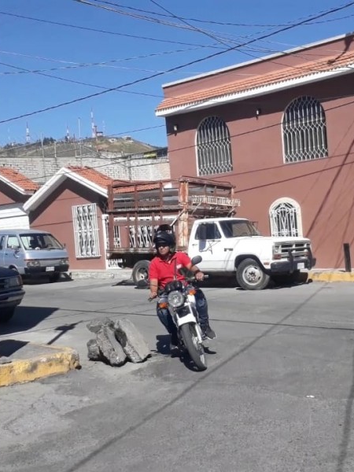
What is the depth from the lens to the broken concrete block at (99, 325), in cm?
825.0
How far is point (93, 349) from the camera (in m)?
8.24
